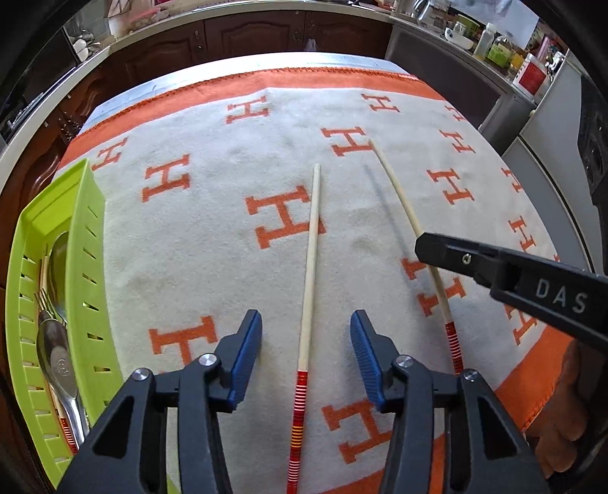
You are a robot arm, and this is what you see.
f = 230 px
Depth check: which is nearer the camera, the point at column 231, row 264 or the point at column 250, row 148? It looks like the point at column 231, row 264 is nearer.
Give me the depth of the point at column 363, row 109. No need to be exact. Somewhere near 234 millimetres.
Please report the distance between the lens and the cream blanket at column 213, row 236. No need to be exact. The cream blanket at column 213, row 236 sits about 151 millimetres away.
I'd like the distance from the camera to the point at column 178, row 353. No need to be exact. Roughly 118 millimetres.
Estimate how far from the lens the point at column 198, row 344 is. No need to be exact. Depth: 121 millimetres.
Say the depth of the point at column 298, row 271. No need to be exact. The camera is 145 millimetres from the point at column 298, row 271.
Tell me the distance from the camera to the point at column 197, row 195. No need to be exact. 163 millimetres.
